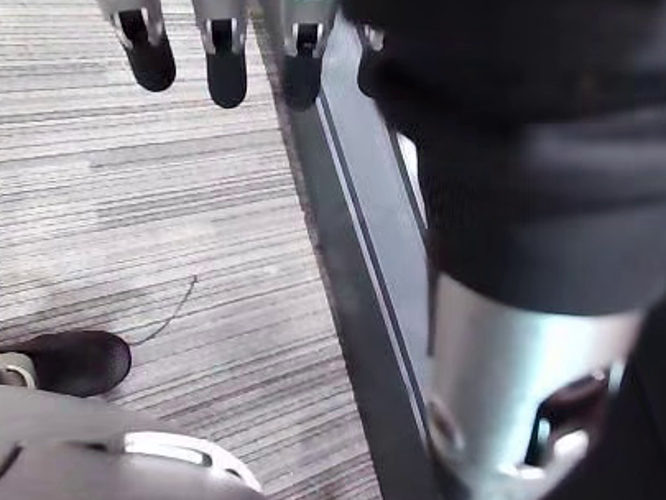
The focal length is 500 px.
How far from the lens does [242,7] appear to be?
14.8cm

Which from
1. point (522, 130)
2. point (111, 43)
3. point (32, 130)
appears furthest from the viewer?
point (111, 43)

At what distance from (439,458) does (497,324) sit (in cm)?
4.1

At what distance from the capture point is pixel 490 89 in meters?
0.061

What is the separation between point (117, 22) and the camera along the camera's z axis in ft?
0.439

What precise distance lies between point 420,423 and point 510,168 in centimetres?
47.5

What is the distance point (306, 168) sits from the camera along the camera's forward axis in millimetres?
636

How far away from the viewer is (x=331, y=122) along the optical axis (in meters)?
0.542

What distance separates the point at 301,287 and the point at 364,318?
0.102 meters

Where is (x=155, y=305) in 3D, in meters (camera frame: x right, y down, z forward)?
(-0.198, 0.062, 0.549)

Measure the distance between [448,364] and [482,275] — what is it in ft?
0.071

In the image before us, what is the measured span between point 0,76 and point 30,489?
57.2 cm

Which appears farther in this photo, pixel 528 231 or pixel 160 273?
pixel 160 273

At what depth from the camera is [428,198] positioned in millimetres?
81

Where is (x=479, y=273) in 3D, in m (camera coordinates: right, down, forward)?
(0.022, 0.003, 0.078)

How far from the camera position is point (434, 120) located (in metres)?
0.069

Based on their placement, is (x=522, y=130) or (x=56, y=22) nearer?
(x=522, y=130)

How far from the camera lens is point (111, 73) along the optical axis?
0.580m

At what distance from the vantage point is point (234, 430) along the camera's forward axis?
21.99 inches

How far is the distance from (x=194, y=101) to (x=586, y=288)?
61.7cm

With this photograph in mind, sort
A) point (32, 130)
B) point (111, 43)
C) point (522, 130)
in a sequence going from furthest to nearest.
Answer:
point (111, 43) → point (32, 130) → point (522, 130)

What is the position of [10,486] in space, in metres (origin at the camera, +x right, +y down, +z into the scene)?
(-0.075, 0.055, 0.114)

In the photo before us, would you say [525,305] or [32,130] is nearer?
[525,305]
